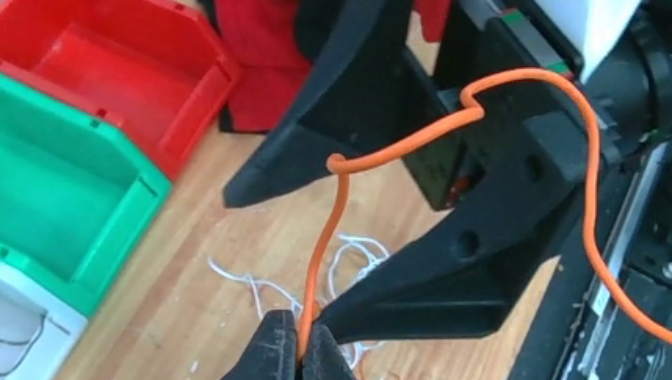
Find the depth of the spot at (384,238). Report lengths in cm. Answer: 56 cm
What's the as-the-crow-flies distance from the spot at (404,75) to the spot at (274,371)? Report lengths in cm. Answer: 17 cm
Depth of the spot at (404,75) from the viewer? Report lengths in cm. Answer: 26 cm
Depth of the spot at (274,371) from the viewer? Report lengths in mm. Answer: 106 mm
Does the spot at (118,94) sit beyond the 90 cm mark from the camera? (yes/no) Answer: no
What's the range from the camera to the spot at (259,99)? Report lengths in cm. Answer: 59 cm
